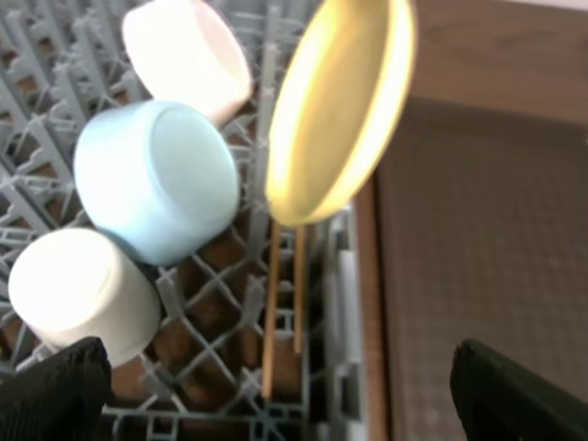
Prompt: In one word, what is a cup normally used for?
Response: Drinking

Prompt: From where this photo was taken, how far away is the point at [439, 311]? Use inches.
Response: 13.5 in

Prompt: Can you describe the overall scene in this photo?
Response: A grey dish rack holds several cups and a yellow plate or shallow dish standing on edge, along with a pair of thin brown sticks. A dark textured mat lies on a brown surface to the right. Black gripper fingers show at the lower left and lower right edges.

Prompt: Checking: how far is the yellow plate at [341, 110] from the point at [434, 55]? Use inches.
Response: 11.4 in

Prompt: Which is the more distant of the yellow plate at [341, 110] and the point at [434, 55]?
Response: The point at [434, 55]

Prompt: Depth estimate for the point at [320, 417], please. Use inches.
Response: 10.7 in

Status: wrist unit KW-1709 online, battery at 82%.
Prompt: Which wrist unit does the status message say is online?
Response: KW-1709

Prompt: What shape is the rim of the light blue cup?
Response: Round

